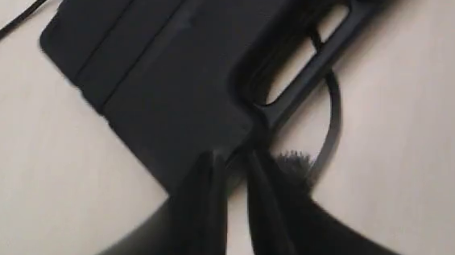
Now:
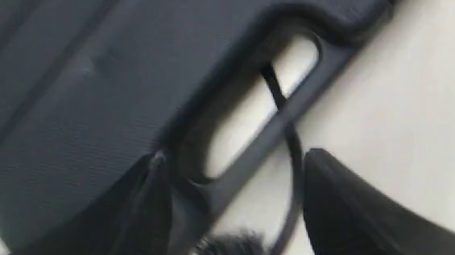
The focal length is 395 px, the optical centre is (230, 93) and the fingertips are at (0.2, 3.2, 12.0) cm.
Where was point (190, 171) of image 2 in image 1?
[256, 101]
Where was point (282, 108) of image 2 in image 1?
[320, 50]
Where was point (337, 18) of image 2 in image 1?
out of view
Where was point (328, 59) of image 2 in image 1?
[356, 13]
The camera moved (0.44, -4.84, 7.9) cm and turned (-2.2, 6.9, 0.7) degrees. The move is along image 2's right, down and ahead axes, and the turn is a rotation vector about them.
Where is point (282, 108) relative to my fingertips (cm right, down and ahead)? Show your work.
In image 1: (320, 50)
Lens distortion: small
With the camera's turn undone = (320, 50) rotated by (2.2, -6.9, -0.7) degrees = (271, 35)
Shift in y = 35 - 108 = -73 px
Pixels from centre = 35 - 93 = -58 px
Depth = (focal length · move down - pixels from centre · move ahead) / shift = (395 · (-4.84) - (-58) · 7.9) / (-73) = (-1911.8 - (-458.2)) / (-73) = -1453.6 / (-73) = 19.9 cm
Right of the camera = (x - centre x) · depth / focal length = (282 - 230) · 19.9 / 395 = 2.6 cm
Down from the camera = (y - centre y) · depth / focal length = (108 - 93) · 19.9 / 395 = 0.8 cm
From the fingertips = (right, down, depth) - fingertips = (2.6, 0.8, 19.9) - (0.2, 3.2, 12.0) = (2.4, -2.4, 7.9) cm
Is that point where the fingertips would close? no
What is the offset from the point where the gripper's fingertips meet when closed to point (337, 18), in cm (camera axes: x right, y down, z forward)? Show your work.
In image 1: out of view, so can't triangulate
Depth ≈ 18.1 cm
Right of the camera = (x - centre x) · depth / focal length = (337 - 230) · 18.1 / 395 = 4.9 cm
Down from the camera = (y - centre y) · depth / focal length = (18 - 93) · 18.1 / 395 = -3.4 cm
From the fingertips = (right, down, depth) - fingertips = (4.9, -3.4, 18.1) - (0.2, 3.2, 12.0) = (4.7, -6.6, 6.1) cm
Is that point where the fingertips would close? no
